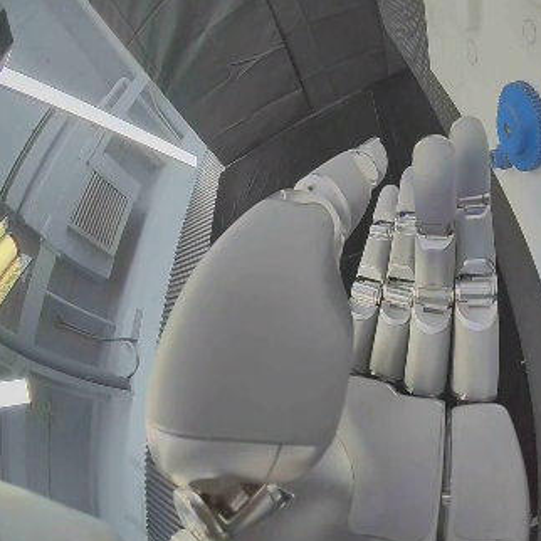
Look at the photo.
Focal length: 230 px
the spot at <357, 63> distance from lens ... 35.0 inches
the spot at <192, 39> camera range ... 35.1 inches
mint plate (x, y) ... mint plate not found
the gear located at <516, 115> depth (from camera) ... 3.3 inches
